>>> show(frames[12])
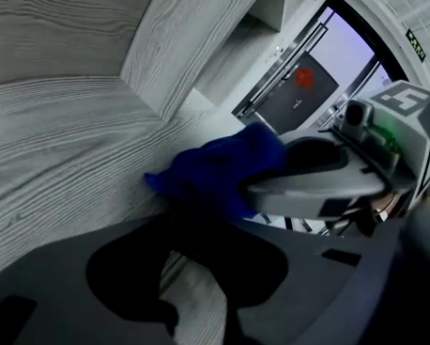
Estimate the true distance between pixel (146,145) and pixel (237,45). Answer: 14.7 in
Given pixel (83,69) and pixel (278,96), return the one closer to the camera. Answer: Pixel (83,69)
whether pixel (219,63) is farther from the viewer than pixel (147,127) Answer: Yes
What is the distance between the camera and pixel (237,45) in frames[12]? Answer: 11.6 in
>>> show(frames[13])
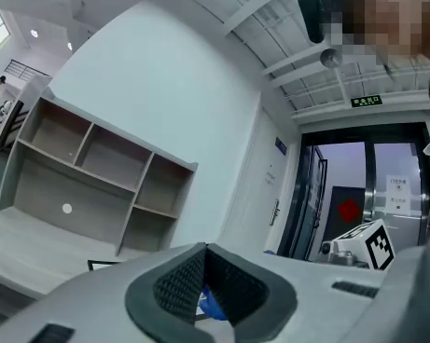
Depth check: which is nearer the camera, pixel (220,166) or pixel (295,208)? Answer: Pixel (220,166)
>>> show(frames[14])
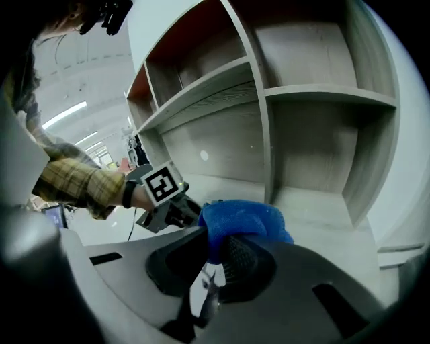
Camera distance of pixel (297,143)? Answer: 9.1 in
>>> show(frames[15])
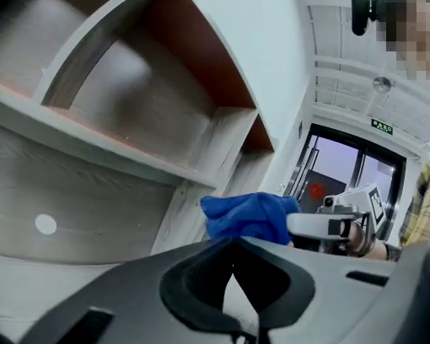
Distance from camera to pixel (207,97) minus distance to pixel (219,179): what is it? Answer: 1.8 in
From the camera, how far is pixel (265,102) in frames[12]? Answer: 103.5 in
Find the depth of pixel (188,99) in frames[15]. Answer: 11.7 in
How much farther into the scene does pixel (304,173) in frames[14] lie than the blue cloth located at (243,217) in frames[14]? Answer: 6.4 in
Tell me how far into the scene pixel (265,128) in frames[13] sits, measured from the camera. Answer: 60.1 in
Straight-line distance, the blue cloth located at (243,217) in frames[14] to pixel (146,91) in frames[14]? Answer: 28.4 in
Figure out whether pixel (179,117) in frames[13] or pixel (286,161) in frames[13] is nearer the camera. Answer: Pixel (179,117) in frames[13]
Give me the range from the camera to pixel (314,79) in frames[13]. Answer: 57.4 in
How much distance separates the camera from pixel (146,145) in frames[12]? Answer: 5.4 in
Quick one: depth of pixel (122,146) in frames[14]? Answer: 126.9 in
